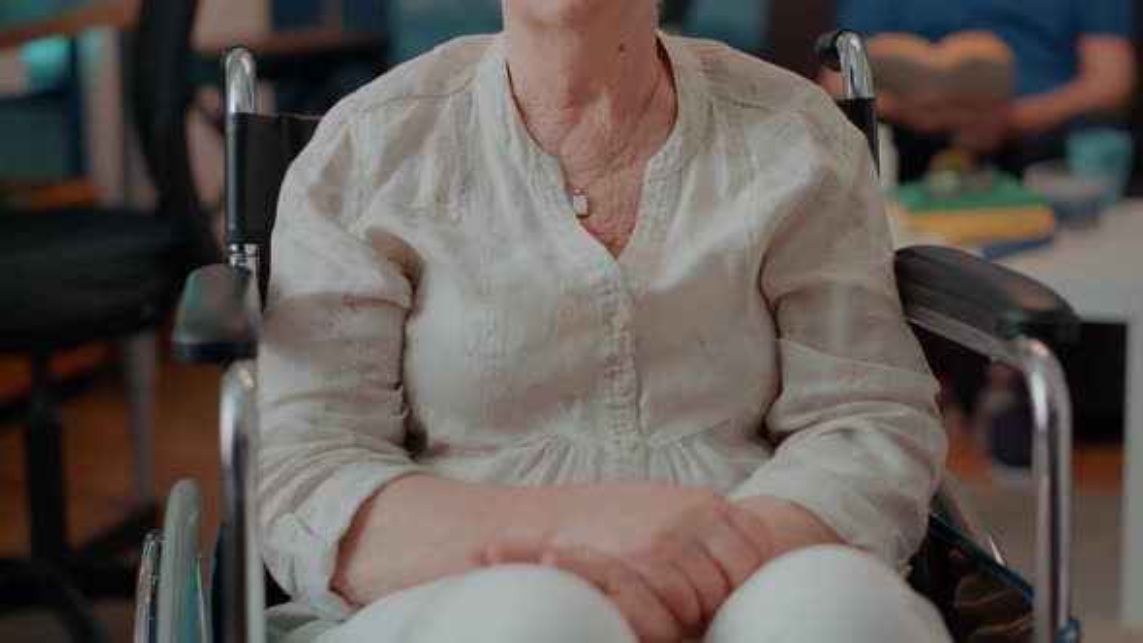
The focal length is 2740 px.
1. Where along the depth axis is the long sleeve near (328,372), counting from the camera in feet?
roughly 6.8 ft
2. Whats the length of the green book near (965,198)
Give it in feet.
roughly 0.6 ft
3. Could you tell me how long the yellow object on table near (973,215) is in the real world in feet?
roughly 0.6 ft
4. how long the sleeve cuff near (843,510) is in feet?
roughly 0.4 ft
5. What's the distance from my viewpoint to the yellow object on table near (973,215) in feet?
roughly 10.6 ft
